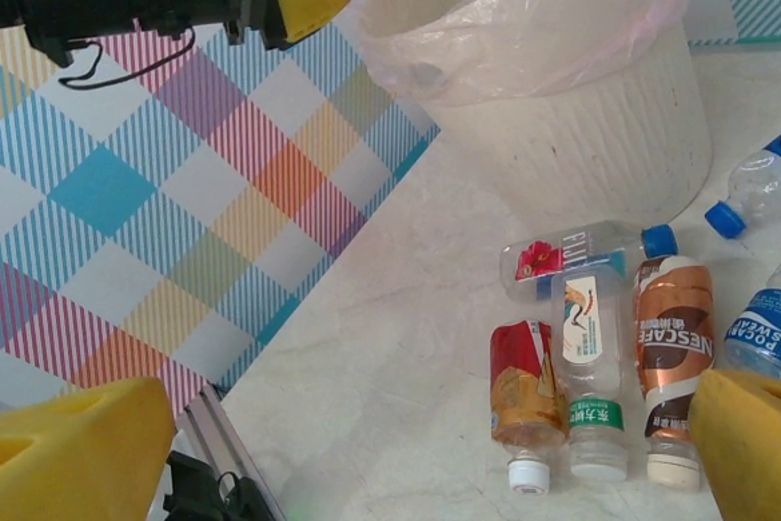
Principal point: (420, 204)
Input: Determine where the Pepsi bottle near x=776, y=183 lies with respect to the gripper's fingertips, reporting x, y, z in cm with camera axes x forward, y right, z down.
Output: (33.0, 28.8, -5.2)
